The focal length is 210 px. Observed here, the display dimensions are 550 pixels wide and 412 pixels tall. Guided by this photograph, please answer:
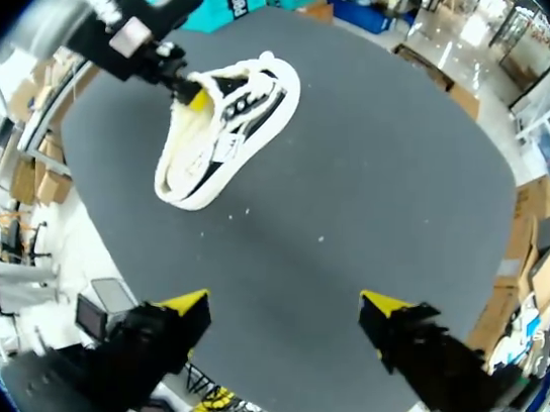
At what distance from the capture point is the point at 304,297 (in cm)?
23.4

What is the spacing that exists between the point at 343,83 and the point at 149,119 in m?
0.356

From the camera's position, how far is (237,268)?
24.8cm

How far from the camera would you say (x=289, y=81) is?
0.869 ft

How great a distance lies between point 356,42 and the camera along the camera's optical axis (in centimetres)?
34.8

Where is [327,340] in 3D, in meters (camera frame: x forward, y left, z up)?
(0.218, -0.063, -0.166)

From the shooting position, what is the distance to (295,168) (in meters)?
0.275

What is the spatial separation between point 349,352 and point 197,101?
364 millimetres

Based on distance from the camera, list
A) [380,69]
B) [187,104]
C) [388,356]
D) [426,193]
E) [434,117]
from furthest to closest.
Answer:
1. [380,69]
2. [434,117]
3. [426,193]
4. [187,104]
5. [388,356]

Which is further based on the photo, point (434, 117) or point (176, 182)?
point (434, 117)

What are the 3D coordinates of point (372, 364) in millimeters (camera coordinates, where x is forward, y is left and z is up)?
(202, -129, -211)

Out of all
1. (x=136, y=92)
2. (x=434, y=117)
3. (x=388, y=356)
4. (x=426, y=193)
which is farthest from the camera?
(x=136, y=92)

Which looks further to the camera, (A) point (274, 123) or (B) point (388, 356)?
(A) point (274, 123)

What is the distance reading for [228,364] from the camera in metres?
0.216

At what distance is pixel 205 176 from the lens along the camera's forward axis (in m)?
0.231

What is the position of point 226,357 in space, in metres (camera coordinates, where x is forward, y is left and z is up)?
(0.219, 0.065, -0.197)

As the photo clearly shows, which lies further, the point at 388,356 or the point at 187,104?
the point at 187,104

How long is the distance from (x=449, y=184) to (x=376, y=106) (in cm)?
17.7

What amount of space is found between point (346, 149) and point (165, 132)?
28.9cm

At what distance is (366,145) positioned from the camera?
27.8 centimetres

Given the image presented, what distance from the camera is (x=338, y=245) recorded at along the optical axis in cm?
24.7

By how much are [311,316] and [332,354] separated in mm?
63

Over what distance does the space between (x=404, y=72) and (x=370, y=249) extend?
0.386m
